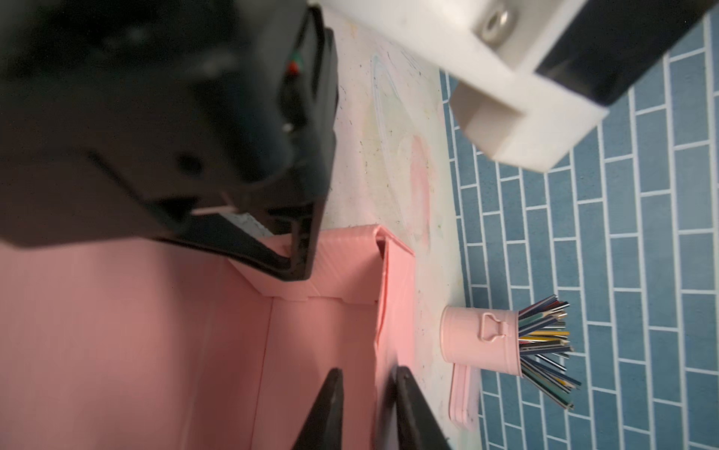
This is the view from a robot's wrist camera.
Relative to the jaws, the side-to-side position of the pencil cup is 0.18m right.
For the fingertips to be even with the pencil cup, the arm must advance 0.23m.
